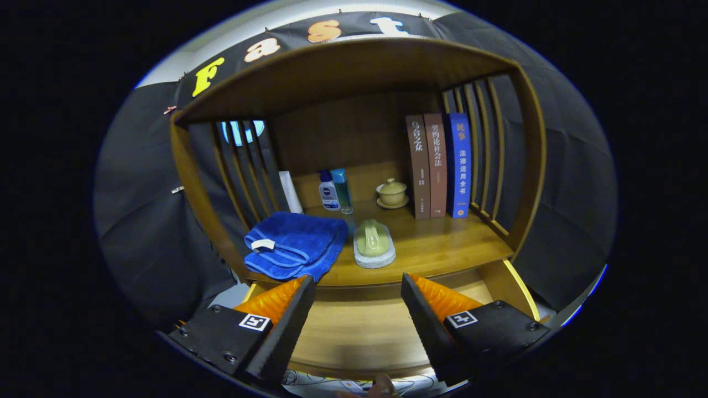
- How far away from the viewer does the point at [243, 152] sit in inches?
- roughly 13.9 in
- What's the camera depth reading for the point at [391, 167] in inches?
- roughly 20.4 in
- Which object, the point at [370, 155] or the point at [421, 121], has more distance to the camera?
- the point at [370, 155]
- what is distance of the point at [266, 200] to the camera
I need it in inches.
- roughly 17.2 in
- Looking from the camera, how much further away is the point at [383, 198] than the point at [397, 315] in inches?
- roughly 6.9 in
